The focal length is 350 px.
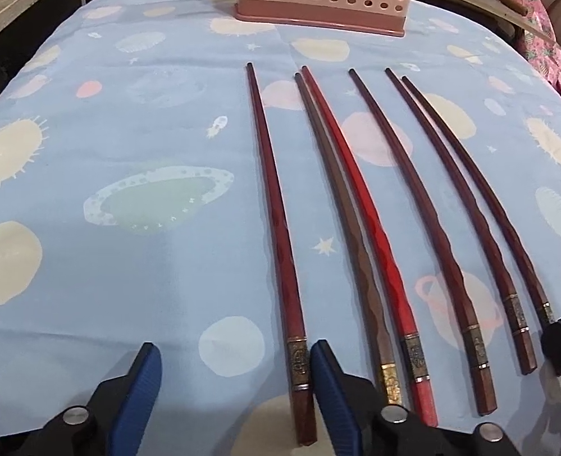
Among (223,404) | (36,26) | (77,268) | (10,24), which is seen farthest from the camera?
(36,26)

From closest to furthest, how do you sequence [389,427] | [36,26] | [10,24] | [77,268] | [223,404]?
[389,427], [223,404], [77,268], [10,24], [36,26]

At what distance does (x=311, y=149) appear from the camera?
189 mm

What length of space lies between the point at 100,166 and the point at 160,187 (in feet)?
0.132

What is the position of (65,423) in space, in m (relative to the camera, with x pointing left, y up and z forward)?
(0.049, -0.045, 0.059)

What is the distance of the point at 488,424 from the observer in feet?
0.213

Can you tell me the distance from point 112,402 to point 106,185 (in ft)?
0.393

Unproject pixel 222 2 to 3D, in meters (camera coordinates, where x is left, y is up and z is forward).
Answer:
(0.056, 0.261, 0.333)

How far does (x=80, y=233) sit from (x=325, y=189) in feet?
0.399

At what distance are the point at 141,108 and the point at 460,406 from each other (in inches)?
9.30

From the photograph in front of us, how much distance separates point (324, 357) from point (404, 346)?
42 millimetres

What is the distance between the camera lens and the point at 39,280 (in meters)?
0.125

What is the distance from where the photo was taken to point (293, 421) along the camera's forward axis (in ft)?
0.357

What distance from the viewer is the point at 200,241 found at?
0.147 metres

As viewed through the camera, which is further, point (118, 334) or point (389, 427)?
point (118, 334)

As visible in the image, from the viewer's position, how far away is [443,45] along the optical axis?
0.335 m

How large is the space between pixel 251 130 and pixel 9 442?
185 millimetres

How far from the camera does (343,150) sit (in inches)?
7.36

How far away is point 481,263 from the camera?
159mm

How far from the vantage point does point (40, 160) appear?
166 mm

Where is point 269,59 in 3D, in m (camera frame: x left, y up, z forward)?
(0.005, 0.131, 0.247)

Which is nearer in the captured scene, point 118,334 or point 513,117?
point 118,334

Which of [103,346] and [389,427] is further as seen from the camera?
[103,346]
